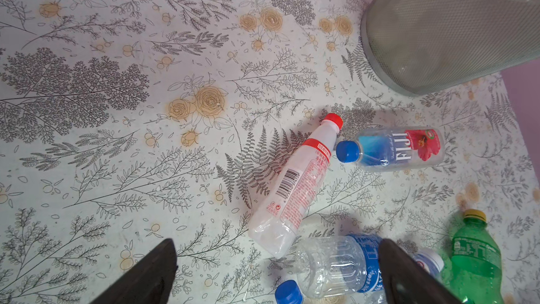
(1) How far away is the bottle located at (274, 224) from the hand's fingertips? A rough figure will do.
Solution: around 15 centimeters
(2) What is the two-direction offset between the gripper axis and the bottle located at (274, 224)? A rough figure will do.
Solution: 1 centimeter to the left; 11 centimeters down
